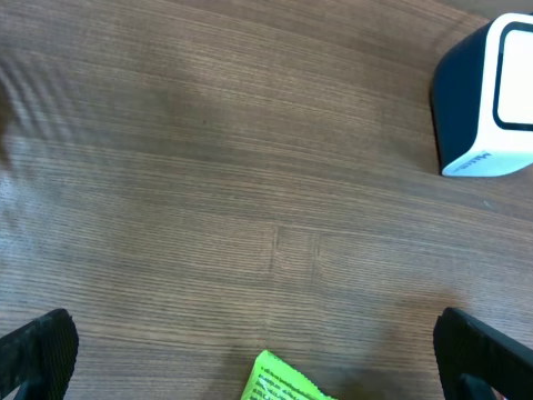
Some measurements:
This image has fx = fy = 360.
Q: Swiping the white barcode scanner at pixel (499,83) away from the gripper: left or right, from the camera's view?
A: right
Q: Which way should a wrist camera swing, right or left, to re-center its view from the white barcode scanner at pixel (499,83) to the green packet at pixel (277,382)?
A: left
